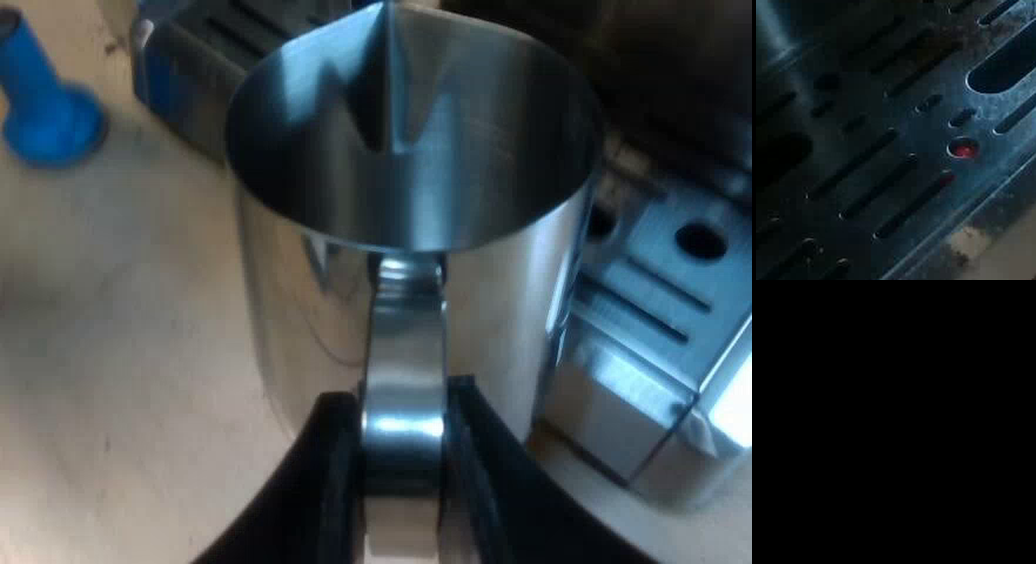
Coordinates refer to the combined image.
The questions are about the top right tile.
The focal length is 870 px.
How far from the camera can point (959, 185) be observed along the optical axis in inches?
11.36

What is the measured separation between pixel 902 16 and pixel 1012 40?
5.0cm

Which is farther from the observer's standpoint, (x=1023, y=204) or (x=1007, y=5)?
(x=1007, y=5)

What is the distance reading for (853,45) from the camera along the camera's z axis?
0.36 meters

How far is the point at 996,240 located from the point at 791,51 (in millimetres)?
130

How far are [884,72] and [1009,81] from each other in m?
0.05

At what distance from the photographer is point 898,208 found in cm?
28.5

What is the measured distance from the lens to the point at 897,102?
0.33m

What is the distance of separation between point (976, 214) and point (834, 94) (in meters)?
0.09

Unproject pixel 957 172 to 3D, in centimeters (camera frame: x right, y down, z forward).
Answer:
(2.1, 1.1, 29.3)

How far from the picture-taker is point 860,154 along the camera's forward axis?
30.7 centimetres

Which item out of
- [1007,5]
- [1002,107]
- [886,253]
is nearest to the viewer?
[886,253]

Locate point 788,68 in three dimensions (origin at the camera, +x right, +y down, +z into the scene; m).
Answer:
(-0.041, -0.027, 0.352)

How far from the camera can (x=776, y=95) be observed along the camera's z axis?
1.113 feet

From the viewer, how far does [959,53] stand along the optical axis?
34.5cm

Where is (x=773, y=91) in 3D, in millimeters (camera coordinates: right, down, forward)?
(-46, -18, 342)

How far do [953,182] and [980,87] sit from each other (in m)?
0.05

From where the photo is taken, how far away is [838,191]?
11.58 inches

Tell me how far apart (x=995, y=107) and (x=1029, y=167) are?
0.03 meters

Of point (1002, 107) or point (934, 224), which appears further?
point (1002, 107)

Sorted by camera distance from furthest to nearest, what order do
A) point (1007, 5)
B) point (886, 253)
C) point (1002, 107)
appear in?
1. point (1007, 5)
2. point (1002, 107)
3. point (886, 253)

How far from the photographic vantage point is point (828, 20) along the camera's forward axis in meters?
0.37
